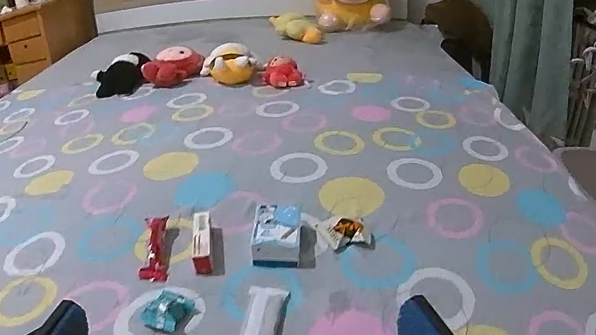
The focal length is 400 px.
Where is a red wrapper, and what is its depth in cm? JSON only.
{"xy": [154, 248], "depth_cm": 54.3}
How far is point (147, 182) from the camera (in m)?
0.731
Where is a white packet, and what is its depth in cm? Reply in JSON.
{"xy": [262, 322], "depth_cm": 43.1}
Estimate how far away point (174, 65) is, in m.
1.168
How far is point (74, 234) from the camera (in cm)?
61.3
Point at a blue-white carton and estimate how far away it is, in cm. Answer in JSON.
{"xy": [276, 235], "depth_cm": 51.9}
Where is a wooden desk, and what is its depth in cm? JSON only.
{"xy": [9, 46], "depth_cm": 182.1}
